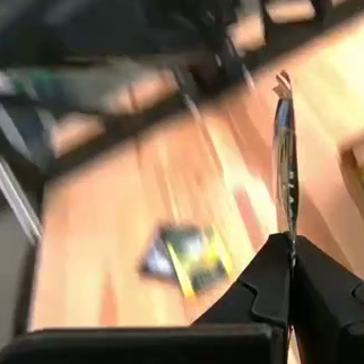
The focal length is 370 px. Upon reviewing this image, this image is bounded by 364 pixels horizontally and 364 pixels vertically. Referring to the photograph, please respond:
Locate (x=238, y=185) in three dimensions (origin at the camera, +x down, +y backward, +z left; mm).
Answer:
(5, -484, -77)

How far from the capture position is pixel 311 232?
0.388m

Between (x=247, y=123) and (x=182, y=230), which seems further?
(x=247, y=123)

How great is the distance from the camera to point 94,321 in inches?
18.59

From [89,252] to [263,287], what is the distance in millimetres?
510

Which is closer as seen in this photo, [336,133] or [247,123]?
[336,133]

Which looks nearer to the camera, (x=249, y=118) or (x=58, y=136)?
(x=249, y=118)

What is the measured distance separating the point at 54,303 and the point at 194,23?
1.511 ft

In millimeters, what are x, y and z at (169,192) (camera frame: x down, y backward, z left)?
(16, -546, 16)

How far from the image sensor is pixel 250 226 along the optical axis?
435 millimetres

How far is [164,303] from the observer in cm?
43.4

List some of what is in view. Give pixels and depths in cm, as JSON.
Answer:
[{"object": "brown wooden tray", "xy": [355, 162], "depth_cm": 35.7}]

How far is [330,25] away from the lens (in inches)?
23.48

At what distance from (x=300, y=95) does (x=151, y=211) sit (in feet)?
0.913

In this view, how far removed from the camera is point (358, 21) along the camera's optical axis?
0.568 metres

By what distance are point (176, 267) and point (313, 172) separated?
0.204 m

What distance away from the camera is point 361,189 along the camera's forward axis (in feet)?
1.121

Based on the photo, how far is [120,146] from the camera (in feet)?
2.250
